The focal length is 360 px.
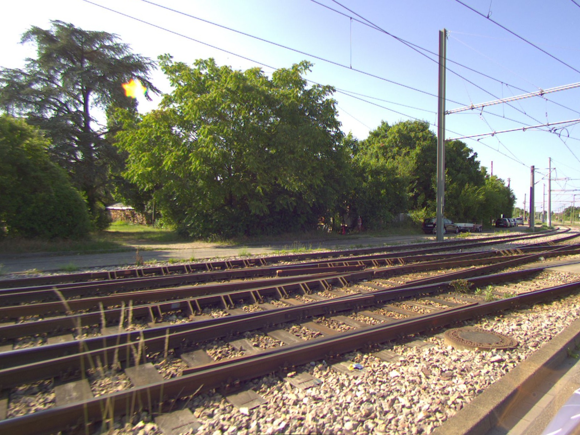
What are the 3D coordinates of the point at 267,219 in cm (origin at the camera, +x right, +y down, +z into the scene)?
(-126, 9, 2062)

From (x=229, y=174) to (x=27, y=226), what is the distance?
1094cm

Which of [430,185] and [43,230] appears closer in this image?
[43,230]

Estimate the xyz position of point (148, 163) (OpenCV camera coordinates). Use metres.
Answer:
(-7.37, -2.74, 18.93)

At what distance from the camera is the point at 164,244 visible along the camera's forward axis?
60.3 feet

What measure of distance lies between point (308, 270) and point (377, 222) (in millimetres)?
21932

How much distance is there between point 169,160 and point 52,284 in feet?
33.7

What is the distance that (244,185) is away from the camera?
18.5m

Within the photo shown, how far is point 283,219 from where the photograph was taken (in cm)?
2259

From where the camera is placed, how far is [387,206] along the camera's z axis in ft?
101

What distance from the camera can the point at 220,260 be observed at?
1148 cm

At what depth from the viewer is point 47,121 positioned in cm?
2358

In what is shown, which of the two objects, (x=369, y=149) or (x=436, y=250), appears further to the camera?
(x=369, y=149)

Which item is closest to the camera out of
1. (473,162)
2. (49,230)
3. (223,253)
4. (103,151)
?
(223,253)

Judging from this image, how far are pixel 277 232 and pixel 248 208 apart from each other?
258cm

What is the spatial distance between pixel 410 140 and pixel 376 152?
7500 millimetres

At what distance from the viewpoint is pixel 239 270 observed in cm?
879

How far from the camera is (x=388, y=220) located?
33.3 m

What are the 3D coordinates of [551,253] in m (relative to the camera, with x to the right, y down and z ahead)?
(10.80, 1.42, 14.67)

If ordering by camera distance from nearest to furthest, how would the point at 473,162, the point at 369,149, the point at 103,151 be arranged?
the point at 103,151 → the point at 369,149 → the point at 473,162

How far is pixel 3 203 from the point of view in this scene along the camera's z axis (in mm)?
13169

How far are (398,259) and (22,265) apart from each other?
11296 mm

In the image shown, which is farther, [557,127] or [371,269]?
[557,127]
